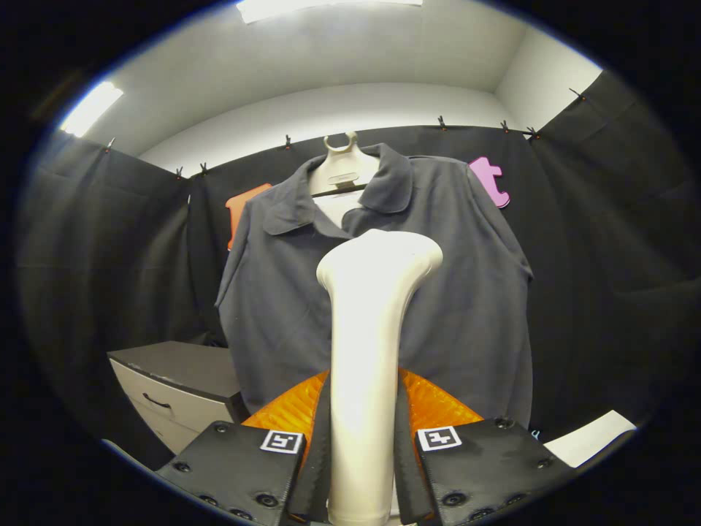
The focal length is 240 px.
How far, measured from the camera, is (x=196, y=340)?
3.468ft

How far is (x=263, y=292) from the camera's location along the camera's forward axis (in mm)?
346

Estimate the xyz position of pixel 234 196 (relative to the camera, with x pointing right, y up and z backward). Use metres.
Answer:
(-0.659, 0.439, -1.204)

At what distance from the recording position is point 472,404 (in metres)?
0.234

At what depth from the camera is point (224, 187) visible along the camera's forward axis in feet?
4.032

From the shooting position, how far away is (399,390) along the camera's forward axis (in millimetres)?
96

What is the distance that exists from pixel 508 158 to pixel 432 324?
4.038ft

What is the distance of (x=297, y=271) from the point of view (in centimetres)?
33.8

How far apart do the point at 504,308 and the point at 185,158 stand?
2.340 metres

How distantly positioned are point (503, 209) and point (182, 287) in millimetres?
1696

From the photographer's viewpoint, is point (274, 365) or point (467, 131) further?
point (467, 131)

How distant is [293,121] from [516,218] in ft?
5.512

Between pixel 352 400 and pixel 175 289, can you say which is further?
pixel 175 289

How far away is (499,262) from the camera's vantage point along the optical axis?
10.32 inches

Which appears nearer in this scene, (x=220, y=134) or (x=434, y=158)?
(x=434, y=158)

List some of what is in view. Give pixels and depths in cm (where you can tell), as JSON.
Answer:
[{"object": "pale hanger", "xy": [344, 164]}, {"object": "dark grey collared shirt", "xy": [459, 291], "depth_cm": 28.5}, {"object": "cream garment steamer", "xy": [370, 343], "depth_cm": 10.6}, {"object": "grey cabinet", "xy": [177, 387], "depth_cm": 32.3}]

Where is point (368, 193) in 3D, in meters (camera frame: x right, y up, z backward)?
(0.025, 0.115, -0.335)

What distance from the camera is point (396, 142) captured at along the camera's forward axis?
3.547 feet
